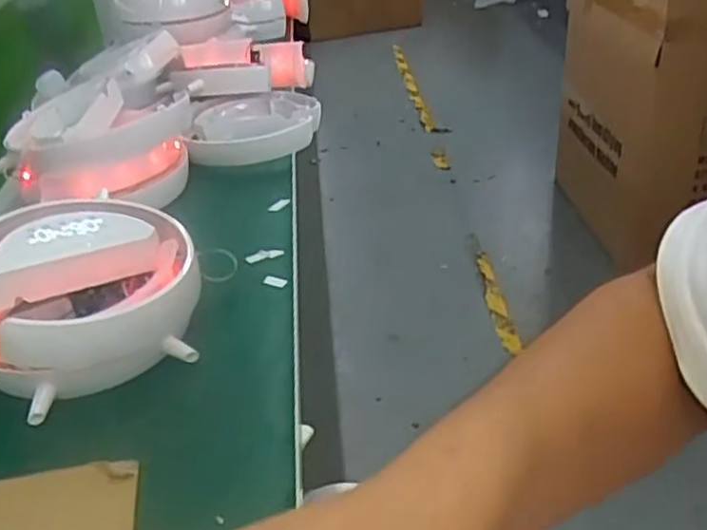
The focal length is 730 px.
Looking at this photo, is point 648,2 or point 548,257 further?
point 548,257

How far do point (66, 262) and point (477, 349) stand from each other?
3.952 feet

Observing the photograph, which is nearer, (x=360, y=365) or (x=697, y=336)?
(x=697, y=336)

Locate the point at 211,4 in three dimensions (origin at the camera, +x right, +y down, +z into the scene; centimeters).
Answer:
(-18.1, -33.2, 92.5)

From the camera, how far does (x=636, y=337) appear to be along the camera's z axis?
12.61 inches

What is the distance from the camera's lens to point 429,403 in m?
1.44

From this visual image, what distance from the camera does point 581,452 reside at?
11.37 inches

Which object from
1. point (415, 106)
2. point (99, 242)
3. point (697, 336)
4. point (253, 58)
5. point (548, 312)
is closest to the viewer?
point (697, 336)

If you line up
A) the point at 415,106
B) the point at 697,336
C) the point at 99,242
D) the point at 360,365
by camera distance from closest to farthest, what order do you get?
the point at 697,336 < the point at 99,242 < the point at 360,365 < the point at 415,106

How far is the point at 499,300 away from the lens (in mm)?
1681

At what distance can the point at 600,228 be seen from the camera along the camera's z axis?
5.816ft

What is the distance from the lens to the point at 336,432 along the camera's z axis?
4.629 ft

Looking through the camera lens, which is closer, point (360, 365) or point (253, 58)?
point (253, 58)

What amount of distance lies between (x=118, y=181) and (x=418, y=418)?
90.0 cm

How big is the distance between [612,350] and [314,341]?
4.162ft

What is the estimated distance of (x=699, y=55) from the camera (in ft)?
4.88

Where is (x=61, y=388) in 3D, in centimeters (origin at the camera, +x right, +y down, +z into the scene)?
(-17.9, 7.5, 44.3)

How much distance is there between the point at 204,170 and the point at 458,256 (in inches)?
47.52

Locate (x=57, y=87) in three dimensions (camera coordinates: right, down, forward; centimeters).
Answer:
(-34.5, -20.6, 84.2)

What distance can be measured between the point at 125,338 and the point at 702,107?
1456 millimetres

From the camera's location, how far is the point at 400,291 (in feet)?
5.63

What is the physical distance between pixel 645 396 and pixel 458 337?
1269 mm

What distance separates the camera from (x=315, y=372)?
146.9 cm
